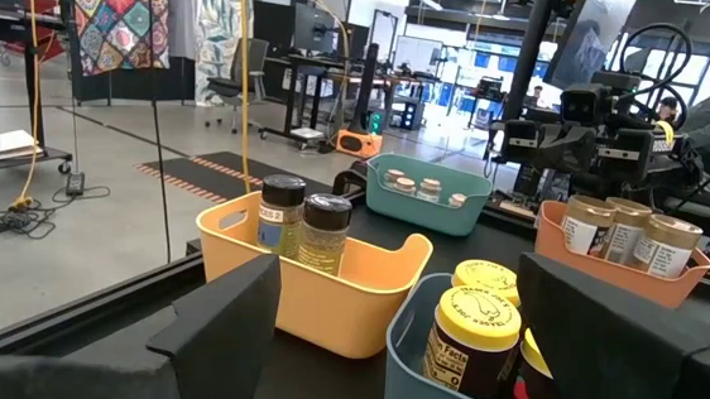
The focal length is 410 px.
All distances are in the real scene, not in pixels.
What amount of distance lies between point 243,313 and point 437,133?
533.6cm

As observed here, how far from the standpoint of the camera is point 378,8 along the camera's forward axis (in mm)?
5110

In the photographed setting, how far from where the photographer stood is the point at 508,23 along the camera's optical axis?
487.0cm

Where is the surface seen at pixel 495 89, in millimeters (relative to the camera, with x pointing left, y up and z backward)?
(-1625, 1274, -4719)

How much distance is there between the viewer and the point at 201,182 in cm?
304.8

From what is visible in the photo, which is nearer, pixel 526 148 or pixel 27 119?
pixel 526 148

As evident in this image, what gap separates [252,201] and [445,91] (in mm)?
5098

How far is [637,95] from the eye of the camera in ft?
1.915

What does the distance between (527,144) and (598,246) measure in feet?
0.555

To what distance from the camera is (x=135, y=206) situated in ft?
8.090

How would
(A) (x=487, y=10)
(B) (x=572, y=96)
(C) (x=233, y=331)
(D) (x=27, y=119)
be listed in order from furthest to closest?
1. (A) (x=487, y=10)
2. (D) (x=27, y=119)
3. (B) (x=572, y=96)
4. (C) (x=233, y=331)

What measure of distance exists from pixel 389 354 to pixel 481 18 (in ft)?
17.790

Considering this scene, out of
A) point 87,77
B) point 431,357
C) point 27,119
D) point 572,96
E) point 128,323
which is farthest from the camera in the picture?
point 87,77

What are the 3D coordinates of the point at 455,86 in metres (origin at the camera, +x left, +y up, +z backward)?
(-1.234, 1.388, -5.039)

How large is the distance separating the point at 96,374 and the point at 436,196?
2.239 feet

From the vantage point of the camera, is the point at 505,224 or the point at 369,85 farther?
the point at 369,85

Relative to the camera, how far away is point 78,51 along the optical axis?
428.5 cm

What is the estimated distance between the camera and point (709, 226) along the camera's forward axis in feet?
2.928

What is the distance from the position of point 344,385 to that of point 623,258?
0.454 m

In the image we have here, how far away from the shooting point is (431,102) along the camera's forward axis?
17.362ft

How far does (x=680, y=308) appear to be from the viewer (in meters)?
0.546

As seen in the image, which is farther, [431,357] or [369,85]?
[369,85]

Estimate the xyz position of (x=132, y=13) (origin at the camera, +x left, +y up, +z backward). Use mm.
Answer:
(2455, 2052, -4523)
